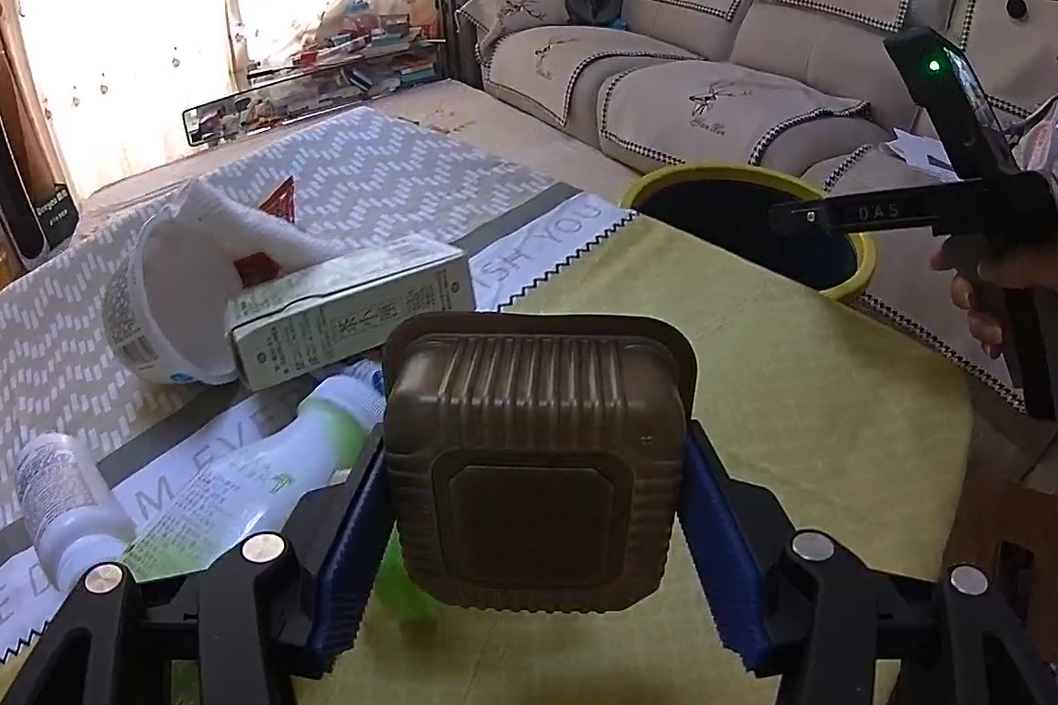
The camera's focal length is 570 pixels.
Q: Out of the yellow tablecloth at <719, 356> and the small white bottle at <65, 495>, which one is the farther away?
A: The yellow tablecloth.
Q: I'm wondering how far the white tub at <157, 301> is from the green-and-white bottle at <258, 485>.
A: 0.127 meters.
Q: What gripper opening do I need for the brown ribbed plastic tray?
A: 0.056 meters.
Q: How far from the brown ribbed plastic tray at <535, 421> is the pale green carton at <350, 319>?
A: 0.180 meters.
